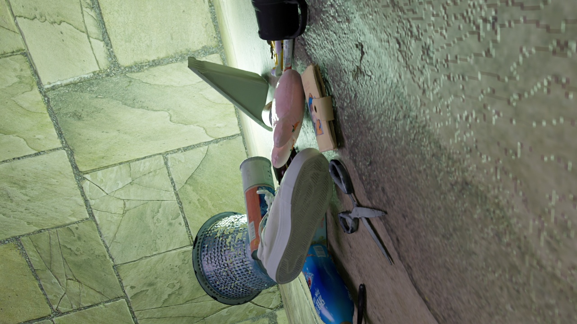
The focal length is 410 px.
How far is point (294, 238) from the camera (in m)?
1.024
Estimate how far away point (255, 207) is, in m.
0.807
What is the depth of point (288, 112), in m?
0.618
